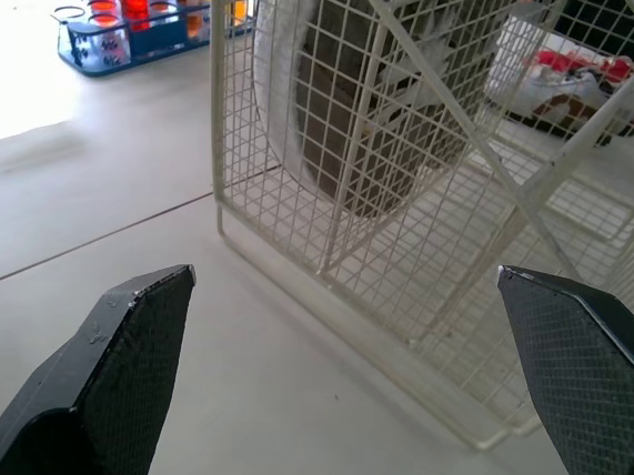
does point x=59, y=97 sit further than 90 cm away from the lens no
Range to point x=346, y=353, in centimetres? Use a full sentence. The depth of point x=346, y=353 is 26.0 cm.
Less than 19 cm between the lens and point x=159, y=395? yes
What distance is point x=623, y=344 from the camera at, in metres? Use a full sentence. The camera sees point x=623, y=344 at a depth of 0.063 m.
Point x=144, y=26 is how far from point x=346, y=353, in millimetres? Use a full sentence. The segment joining point x=346, y=353 and point x=144, y=26 has a length of 398 mm.
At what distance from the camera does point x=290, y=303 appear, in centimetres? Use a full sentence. The distance between the lens and point x=290, y=303 is 27.7 cm.
